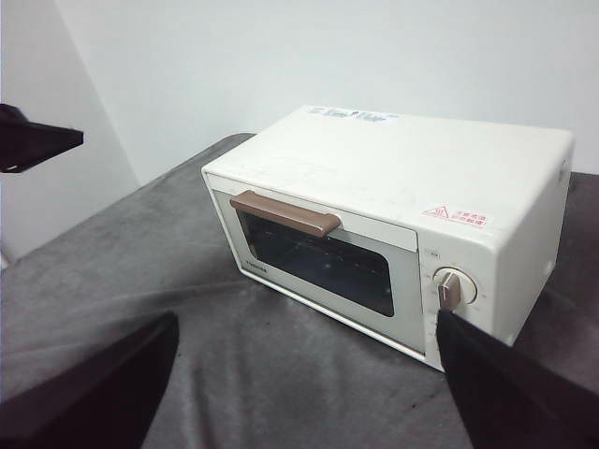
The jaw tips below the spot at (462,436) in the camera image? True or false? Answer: false
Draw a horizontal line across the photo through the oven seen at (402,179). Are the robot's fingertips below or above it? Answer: below
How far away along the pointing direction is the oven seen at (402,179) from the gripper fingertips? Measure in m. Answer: 0.283 meters
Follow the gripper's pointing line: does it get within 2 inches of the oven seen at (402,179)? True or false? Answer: false
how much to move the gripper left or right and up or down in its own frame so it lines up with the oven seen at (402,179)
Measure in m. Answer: 0.091 meters right and 0.034 meters down
